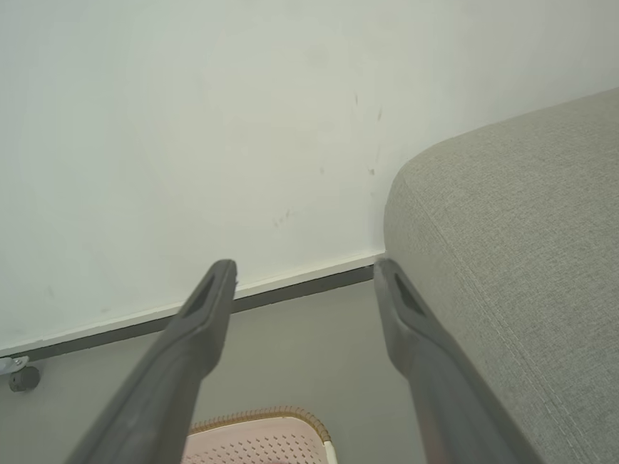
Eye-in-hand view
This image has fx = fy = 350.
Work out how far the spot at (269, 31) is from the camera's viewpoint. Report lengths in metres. 0.526 m.
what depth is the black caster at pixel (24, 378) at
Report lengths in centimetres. Estimated at 76.5 cm.
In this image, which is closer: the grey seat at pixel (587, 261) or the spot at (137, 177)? Pretty sure it's the grey seat at pixel (587, 261).
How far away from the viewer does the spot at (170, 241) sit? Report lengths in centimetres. Around 70.9 cm.
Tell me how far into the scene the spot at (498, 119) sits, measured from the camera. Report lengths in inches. Looks like 23.3 in.
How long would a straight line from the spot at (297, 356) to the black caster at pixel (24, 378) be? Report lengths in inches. Estimated: 25.6 in.
